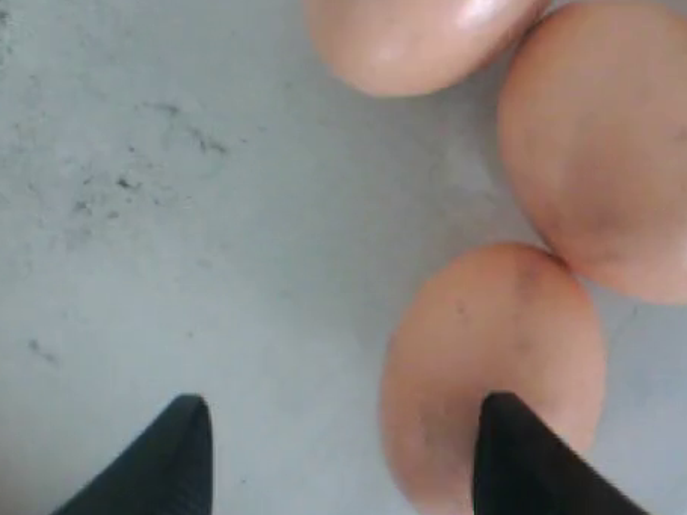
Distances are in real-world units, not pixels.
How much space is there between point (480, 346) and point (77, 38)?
110mm

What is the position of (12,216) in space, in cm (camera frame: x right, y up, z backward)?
(-7.7, 0.9, -17.4)

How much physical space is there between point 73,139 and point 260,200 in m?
0.044

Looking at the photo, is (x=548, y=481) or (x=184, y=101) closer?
(x=548, y=481)

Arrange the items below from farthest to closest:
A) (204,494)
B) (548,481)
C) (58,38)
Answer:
(58,38)
(204,494)
(548,481)

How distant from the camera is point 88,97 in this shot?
167mm

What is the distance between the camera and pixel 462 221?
165 millimetres

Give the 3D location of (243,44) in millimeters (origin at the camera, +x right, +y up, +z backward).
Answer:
(-22, 46, -162)

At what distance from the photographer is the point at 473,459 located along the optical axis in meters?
0.130

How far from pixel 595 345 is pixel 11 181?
0.132 m

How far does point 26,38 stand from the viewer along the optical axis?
165 mm

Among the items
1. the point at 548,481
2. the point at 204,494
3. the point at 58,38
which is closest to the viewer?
the point at 548,481

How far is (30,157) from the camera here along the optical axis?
0.561ft

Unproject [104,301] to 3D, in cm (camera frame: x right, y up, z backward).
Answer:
(-5.6, -1.0, -17.7)

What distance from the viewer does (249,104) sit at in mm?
164

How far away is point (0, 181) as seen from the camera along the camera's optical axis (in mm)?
173

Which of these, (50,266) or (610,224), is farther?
(50,266)

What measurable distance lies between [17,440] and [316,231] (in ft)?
0.302

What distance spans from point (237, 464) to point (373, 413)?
0.119 ft

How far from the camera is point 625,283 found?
5.04 inches

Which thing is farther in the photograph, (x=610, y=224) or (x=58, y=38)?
(x=58, y=38)

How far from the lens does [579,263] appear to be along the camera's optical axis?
0.131 m
